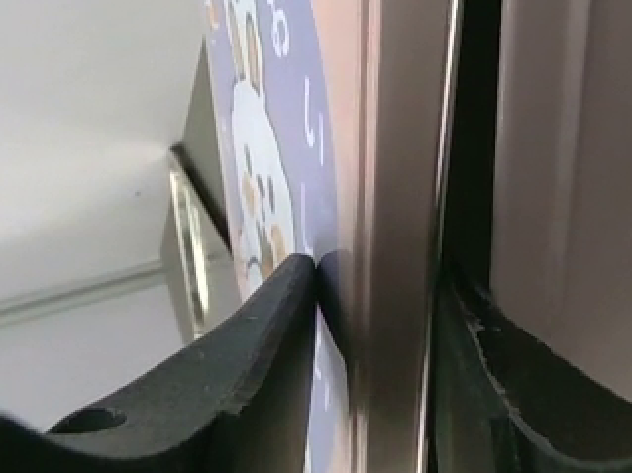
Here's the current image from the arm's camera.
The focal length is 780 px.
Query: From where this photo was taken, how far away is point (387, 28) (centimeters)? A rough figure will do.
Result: about 10 cm
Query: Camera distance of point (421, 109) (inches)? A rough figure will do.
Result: about 4 in
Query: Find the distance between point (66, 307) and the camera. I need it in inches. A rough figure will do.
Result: about 45 in
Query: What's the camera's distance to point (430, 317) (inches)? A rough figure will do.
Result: about 5 in
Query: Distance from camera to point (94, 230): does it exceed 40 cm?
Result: yes
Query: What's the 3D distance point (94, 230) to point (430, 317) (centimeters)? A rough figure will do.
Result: about 83 cm
